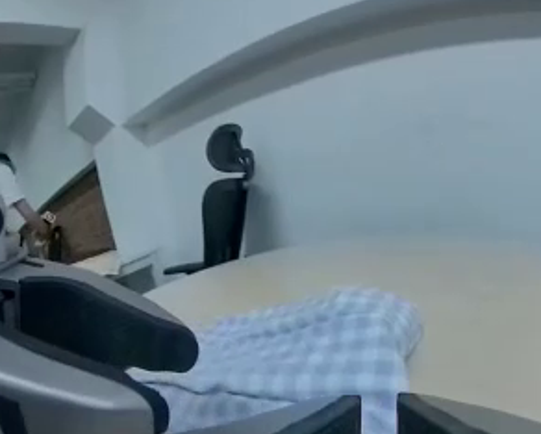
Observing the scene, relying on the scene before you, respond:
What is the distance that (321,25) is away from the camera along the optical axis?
0.936m

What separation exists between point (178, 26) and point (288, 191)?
0.949 m

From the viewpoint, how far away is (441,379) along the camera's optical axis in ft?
0.586

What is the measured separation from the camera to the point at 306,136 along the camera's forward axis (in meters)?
1.135

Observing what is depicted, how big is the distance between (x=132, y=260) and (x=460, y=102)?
1.580 metres

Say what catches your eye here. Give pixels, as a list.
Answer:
- cloth [286,342]

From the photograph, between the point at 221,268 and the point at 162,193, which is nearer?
the point at 221,268

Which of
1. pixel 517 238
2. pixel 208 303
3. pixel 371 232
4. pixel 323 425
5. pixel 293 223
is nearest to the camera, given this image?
pixel 323 425

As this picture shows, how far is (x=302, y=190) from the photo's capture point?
1.185 m

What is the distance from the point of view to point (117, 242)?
6.352ft

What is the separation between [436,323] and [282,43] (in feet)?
3.744

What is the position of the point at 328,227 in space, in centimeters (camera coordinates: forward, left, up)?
(113.8, -23.3, -3.9)

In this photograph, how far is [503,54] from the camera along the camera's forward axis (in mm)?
650

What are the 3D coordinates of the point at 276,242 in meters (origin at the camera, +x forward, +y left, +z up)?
(1.314, -0.027, -0.113)

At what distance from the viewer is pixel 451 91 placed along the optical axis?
77.6 cm

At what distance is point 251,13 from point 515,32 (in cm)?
95.2

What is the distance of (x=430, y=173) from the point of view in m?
0.859

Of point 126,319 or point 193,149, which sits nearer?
point 126,319
